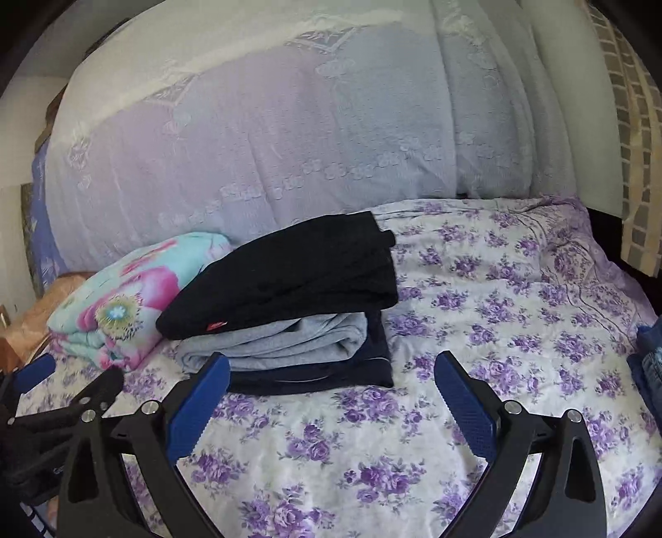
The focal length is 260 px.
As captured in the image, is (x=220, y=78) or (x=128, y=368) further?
(x=220, y=78)

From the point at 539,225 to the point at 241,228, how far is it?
0.73 meters

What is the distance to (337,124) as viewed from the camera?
0.51m

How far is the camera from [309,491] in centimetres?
16.3

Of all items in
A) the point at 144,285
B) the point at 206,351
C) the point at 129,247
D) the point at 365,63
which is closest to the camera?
the point at 206,351

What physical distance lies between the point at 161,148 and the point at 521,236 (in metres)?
0.93

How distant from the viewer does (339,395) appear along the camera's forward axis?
0.883 ft

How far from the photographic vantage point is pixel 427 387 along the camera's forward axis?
0.26m

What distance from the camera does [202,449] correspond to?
0.20m

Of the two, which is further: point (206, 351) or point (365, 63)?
point (365, 63)

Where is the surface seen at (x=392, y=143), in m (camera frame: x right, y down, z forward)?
(0.131, -0.308, 0.498)

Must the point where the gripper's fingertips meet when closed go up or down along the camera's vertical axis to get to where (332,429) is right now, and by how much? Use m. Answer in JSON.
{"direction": "down", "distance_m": 0.111}

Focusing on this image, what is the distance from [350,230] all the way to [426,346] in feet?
0.61

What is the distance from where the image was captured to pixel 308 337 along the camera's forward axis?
10.41 inches

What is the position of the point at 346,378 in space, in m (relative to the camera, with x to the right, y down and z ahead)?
(0.015, 0.110, 0.278)

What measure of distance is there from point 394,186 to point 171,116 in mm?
647

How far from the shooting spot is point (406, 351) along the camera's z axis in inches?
12.83

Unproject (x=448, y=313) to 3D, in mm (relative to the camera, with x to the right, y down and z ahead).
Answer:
(192, 51, 393)

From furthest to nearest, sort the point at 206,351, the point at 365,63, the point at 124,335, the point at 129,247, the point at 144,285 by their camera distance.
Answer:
the point at 129,247
the point at 365,63
the point at 144,285
the point at 124,335
the point at 206,351

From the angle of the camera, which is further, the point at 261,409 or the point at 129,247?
the point at 129,247

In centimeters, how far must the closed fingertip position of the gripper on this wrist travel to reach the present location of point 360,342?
15.6

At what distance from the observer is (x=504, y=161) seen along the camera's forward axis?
1.581 feet

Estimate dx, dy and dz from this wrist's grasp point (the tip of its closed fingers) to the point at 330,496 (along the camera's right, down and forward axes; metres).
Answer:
(-0.003, 0.141, 0.027)

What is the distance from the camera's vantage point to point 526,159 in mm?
479

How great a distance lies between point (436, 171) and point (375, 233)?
1.213 ft

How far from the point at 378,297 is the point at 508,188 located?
21.78 inches

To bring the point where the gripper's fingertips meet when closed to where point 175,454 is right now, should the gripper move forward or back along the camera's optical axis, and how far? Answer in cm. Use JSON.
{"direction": "back", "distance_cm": 7.3}
